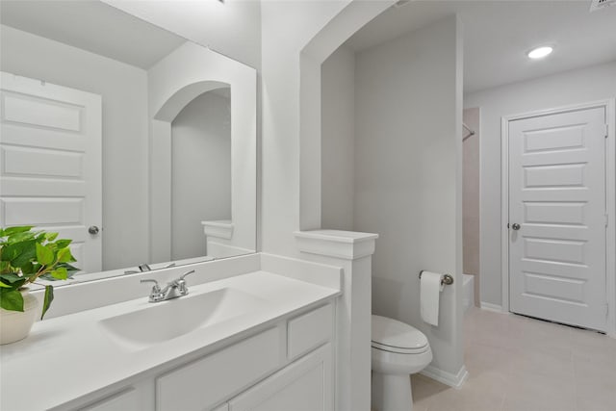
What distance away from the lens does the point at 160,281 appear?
4.18 ft

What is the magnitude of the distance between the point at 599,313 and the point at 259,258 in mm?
3239

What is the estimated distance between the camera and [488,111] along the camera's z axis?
3.28m

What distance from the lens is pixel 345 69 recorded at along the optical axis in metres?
2.38

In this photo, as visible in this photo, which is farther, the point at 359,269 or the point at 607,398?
the point at 607,398

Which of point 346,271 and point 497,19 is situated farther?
point 497,19

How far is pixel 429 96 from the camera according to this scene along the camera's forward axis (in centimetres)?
205

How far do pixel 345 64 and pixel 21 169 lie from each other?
214cm

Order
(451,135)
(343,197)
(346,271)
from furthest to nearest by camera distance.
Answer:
(343,197)
(451,135)
(346,271)

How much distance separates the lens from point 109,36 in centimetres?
117

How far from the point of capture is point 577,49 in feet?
8.00

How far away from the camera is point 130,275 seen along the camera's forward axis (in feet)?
3.96

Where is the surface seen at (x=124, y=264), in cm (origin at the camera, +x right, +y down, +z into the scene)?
(-77, 25, 123)

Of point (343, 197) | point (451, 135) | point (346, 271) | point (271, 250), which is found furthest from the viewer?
point (343, 197)

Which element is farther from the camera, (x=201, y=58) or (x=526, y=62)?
(x=526, y=62)

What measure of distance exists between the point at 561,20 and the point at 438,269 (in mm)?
1951

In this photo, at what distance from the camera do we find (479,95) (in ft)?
11.0

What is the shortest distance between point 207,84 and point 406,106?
4.67 ft

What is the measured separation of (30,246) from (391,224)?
2.03 m

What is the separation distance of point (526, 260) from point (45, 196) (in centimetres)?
387

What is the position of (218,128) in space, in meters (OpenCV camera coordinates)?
(-0.48, -0.41, 1.56)

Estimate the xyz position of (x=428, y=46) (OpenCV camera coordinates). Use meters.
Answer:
(0.85, -1.11, 2.04)

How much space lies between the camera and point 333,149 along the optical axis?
227cm
